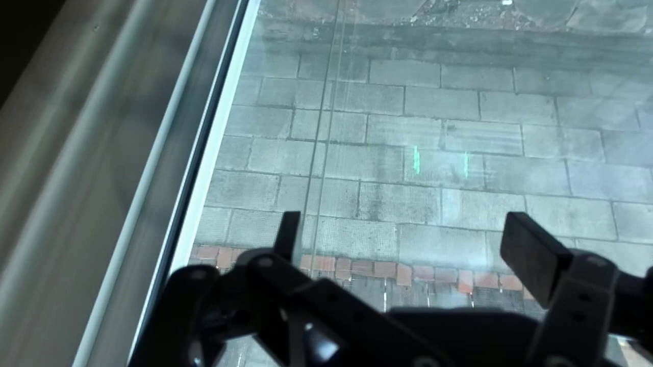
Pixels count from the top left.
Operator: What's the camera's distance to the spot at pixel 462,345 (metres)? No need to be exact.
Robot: About 0.08 metres.
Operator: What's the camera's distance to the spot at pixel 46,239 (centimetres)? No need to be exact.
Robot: 25 centimetres.
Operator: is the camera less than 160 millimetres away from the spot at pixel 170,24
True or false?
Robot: False
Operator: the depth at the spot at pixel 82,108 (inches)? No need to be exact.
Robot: Roughly 11 inches from the viewpoint.
